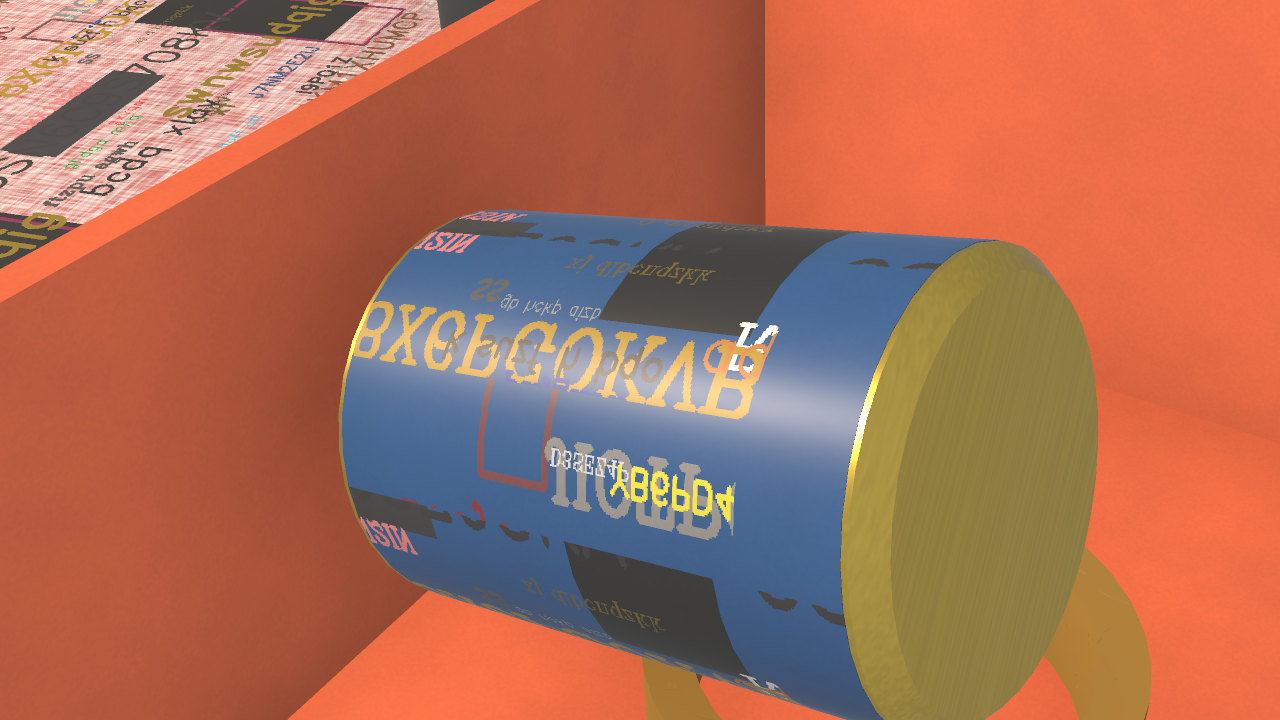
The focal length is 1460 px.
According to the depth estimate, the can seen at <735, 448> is twenty centimetres from the camera.
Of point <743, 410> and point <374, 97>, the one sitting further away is point <374, 97>.
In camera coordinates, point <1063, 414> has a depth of twenty-three centimetres.
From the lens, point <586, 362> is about twenty-two centimetres away.
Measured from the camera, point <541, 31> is thirty centimetres away.
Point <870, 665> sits nineteen centimetres from the camera.
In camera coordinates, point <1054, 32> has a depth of thirty-three centimetres.
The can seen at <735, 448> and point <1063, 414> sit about six centimetres from each other.
